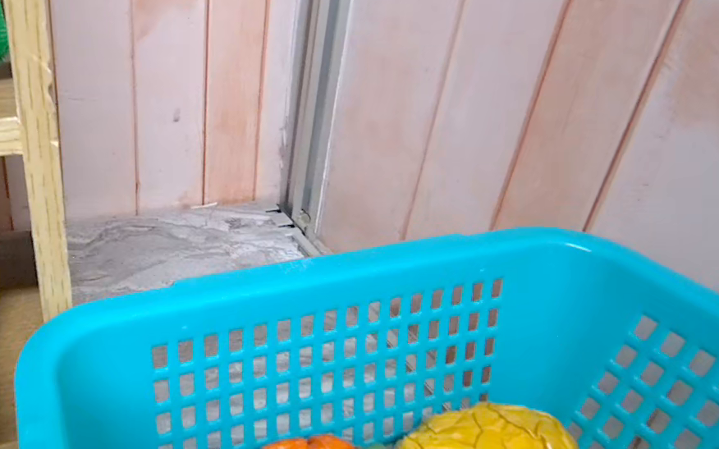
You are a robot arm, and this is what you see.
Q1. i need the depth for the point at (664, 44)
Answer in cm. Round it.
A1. 32

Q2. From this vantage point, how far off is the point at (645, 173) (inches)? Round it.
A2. 13

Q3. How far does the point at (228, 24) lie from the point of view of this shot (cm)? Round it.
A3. 48

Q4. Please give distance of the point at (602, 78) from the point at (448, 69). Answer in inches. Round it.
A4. 4

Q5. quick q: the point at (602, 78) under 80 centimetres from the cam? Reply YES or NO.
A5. YES

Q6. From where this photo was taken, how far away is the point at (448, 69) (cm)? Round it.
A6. 43

